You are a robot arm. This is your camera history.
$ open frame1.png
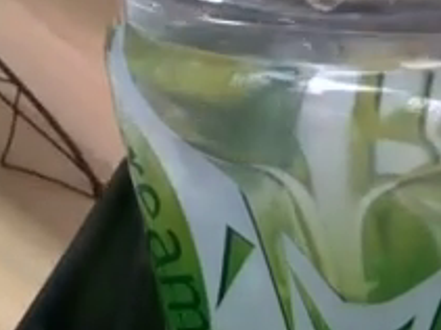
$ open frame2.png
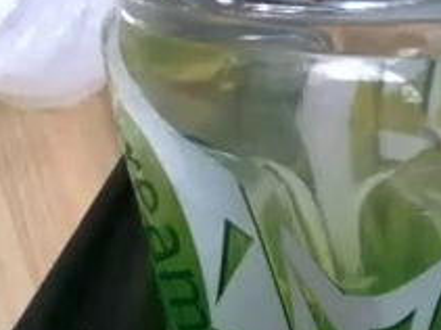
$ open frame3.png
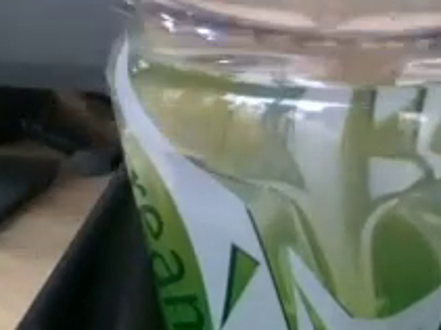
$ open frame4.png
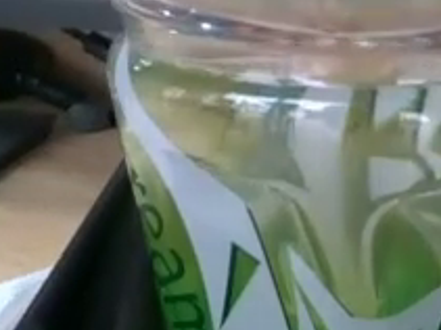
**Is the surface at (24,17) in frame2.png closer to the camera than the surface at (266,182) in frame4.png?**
no

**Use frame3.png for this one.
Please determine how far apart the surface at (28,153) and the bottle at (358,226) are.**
0.509 metres

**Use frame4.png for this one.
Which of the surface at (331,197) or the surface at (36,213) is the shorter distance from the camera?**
the surface at (331,197)

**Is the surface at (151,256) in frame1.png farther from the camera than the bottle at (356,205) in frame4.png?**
yes

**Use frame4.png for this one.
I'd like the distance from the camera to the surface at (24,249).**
0.357 metres

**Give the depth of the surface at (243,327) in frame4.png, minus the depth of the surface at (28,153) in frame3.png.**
-0.472 metres

